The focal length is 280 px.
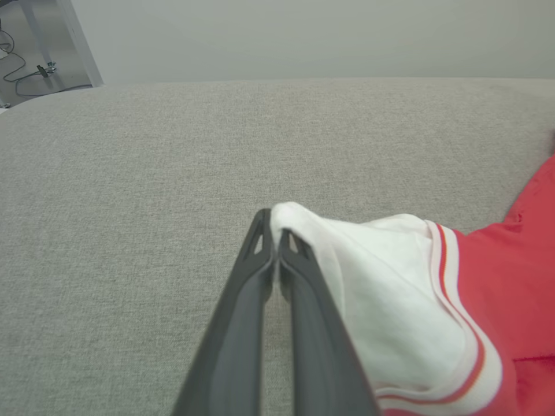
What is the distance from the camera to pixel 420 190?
23.9 cm

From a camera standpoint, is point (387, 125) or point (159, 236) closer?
point (159, 236)

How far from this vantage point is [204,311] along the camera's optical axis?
0.173 m

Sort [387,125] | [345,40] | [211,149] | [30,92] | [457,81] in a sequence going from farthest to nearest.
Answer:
[30,92] > [345,40] > [457,81] > [387,125] > [211,149]

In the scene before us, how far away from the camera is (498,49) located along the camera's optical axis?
58.5cm

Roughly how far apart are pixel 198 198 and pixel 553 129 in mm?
392

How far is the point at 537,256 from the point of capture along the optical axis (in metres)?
0.200

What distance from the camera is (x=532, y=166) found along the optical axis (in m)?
0.266

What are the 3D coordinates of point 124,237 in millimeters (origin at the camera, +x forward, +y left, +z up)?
(202, 113, -21)

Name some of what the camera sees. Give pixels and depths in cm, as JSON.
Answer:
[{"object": "undecorated pale wall", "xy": [329, 34], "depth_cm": 55.4}, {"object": "plain grey floor", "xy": [59, 40], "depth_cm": 151.1}]

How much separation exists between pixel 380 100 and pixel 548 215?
203 mm

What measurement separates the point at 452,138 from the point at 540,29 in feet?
1.767

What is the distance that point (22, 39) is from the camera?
4.990 ft

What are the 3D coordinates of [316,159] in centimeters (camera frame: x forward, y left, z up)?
(26.1, -3.6, 4.5)

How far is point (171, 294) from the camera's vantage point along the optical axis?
0.178 meters

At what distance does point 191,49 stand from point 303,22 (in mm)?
235

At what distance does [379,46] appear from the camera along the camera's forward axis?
575 millimetres

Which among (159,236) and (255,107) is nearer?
(159,236)
